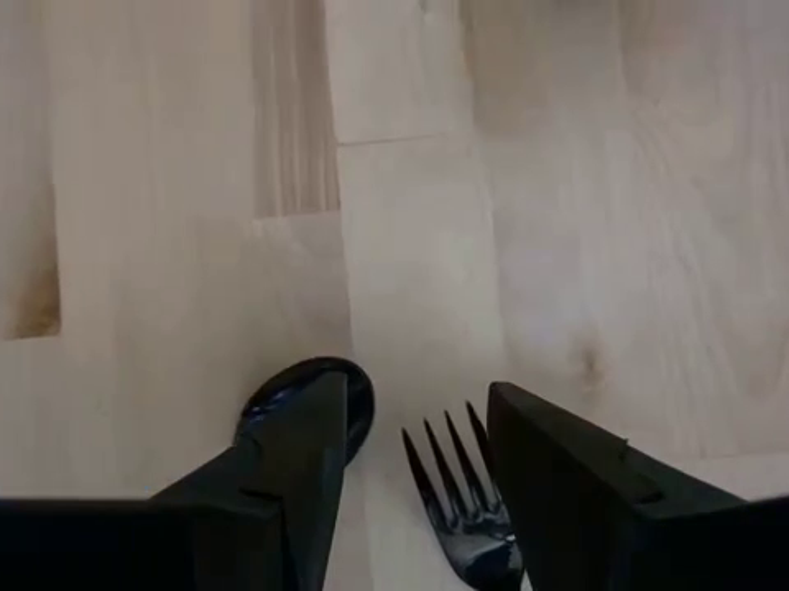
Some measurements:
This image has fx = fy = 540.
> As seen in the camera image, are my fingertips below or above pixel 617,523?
Above
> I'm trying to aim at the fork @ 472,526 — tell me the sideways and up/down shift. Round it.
Right 2 cm, then down 7 cm
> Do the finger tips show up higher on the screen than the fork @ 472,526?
Yes
